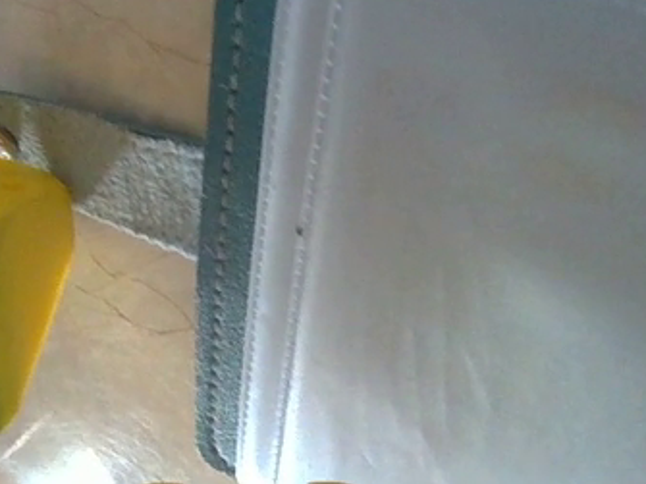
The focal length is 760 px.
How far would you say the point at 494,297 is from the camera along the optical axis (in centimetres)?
8.8

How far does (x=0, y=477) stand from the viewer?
0.688ft

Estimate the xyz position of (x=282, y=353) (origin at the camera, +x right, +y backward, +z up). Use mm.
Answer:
(-6, -112, -17)

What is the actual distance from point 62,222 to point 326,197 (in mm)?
51

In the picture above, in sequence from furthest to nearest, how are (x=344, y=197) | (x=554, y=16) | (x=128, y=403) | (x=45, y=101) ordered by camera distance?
(x=128, y=403) → (x=45, y=101) → (x=344, y=197) → (x=554, y=16)

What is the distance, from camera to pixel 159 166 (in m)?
0.120

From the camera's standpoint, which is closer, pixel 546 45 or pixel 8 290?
pixel 546 45

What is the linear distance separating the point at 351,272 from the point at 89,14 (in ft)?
0.187

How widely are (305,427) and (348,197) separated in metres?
0.042

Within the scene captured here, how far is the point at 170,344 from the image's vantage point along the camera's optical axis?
140mm

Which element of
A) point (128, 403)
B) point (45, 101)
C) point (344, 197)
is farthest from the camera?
point (128, 403)

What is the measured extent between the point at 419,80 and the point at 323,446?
6.0 cm

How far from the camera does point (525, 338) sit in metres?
0.088

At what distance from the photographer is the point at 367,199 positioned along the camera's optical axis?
3.59 inches

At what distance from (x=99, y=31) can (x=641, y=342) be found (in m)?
0.085

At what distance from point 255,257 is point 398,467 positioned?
0.036 metres

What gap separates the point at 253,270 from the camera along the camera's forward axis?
0.360 ft

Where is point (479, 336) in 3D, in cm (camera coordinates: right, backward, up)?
(1.8, -9.2, -1.1)

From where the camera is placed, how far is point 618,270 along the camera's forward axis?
0.079 m

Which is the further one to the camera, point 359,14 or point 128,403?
point 128,403

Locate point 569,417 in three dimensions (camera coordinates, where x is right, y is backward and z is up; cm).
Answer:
(2.8, -9.0, -2.0)

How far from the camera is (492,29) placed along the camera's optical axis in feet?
0.247

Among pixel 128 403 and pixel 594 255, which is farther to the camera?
pixel 128 403
